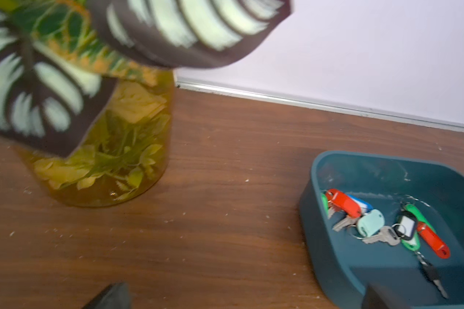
Horizontally, does moving the gripper right lead away from the pale-tagged key at (385, 236)?
Answer: no
Assess: does a 40 cm forward motion of the gripper take the fingertips past the pale-tagged key at (385, 236)?
Answer: yes
